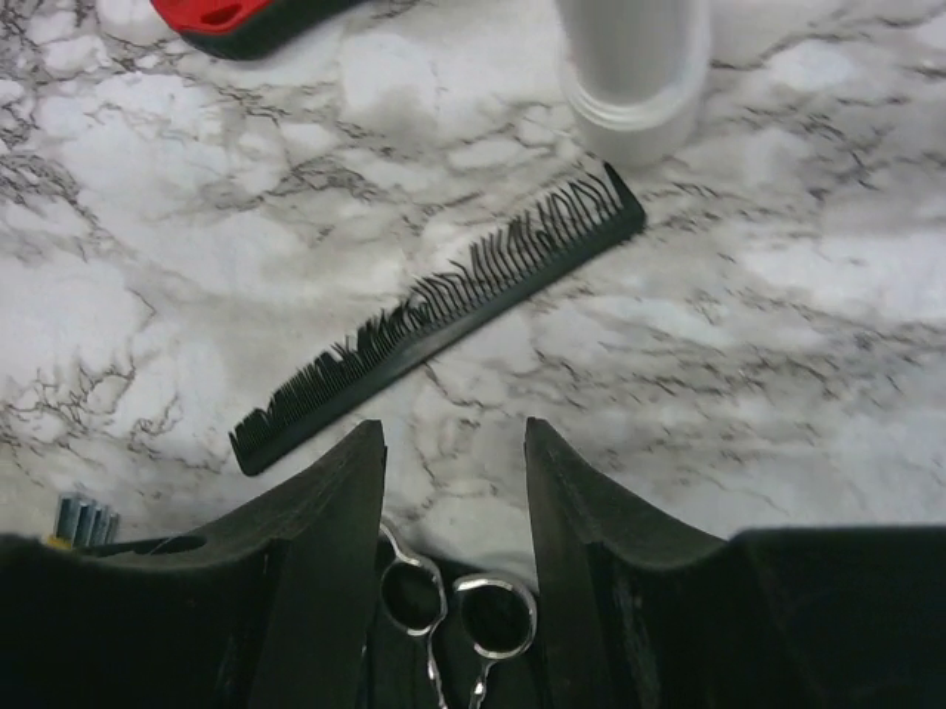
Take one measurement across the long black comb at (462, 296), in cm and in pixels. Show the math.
True span: about 17.1 cm
Edge pixels: (231, 443), (630, 190)
Span in the image = sqrt((630 - 231)^2 + (443 - 190)^2) = 472 px
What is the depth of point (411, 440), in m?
0.20
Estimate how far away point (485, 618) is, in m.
0.19
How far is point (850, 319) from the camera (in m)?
0.16
